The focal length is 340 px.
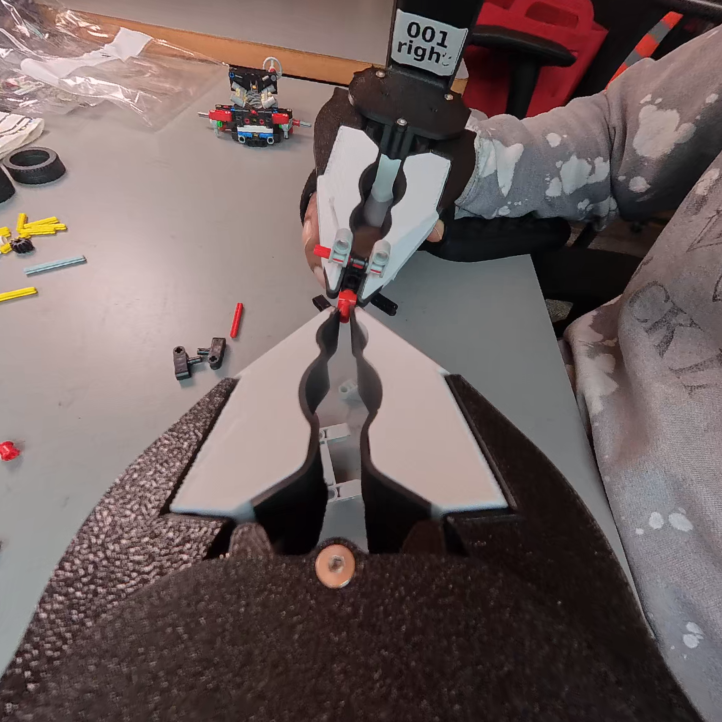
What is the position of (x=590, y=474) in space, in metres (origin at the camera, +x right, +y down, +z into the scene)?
(0.144, 0.071, 0.223)

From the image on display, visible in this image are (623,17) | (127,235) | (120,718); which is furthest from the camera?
(623,17)

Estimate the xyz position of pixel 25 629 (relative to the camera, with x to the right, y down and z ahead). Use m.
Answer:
(-0.146, 0.115, 0.148)

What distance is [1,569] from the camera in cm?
15.7

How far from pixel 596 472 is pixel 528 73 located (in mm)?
834

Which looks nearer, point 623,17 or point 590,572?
point 590,572

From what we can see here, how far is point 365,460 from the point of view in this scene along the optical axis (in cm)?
7.8

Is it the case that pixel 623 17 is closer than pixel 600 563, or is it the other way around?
pixel 600 563

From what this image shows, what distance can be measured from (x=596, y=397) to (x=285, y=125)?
421 mm

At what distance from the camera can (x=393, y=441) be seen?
78 millimetres

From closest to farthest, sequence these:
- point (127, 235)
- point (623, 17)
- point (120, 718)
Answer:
point (120, 718), point (127, 235), point (623, 17)

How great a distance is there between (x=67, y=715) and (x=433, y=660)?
4.3 centimetres

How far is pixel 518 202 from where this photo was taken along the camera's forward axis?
0.322 metres

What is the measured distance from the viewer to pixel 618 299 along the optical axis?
0.320 meters

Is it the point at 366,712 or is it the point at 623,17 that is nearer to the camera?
the point at 366,712

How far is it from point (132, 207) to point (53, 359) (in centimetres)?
16.7

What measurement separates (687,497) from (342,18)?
0.858m

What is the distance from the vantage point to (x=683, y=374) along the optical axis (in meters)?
0.206

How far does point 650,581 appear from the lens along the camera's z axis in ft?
0.627

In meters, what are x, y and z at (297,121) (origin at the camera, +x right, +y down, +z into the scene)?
(-0.079, -0.295, 0.402)

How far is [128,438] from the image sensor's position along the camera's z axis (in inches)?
7.70

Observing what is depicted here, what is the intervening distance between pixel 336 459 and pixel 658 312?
232 mm

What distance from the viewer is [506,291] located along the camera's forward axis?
1.005ft
